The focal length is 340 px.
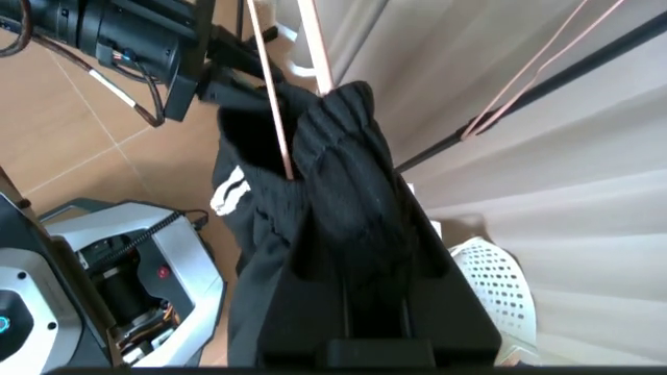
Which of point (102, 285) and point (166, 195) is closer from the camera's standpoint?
point (102, 285)

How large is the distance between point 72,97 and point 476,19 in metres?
1.29

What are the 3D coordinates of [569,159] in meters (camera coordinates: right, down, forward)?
(0.531, -0.062, 0.743)

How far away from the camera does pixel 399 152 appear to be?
134.0 cm

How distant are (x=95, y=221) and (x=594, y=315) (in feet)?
4.66

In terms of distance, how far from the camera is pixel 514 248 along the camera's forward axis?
1.07m

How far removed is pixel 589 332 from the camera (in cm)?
100.8

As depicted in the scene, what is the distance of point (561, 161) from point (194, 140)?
1.15 meters

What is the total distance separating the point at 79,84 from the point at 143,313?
83.8cm

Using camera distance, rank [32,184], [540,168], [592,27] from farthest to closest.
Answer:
[32,184] > [540,168] > [592,27]

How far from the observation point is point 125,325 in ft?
2.94

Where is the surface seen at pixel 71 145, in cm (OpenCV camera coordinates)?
(-88.5, -14.4, 112.1)

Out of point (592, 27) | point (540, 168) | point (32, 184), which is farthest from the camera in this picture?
point (32, 184)

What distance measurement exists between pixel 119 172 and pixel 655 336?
163.5cm

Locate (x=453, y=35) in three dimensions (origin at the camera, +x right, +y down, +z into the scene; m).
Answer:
(0.292, -0.365, 0.800)

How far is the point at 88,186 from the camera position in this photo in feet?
3.64

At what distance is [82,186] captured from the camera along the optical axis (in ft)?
3.63

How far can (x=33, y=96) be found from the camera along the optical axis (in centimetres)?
112.0

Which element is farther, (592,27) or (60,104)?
(60,104)

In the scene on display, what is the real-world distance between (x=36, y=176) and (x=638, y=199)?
64.60 inches

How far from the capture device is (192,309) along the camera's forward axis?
0.92m

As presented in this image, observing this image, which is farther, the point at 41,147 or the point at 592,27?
the point at 41,147

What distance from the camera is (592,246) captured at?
822 millimetres
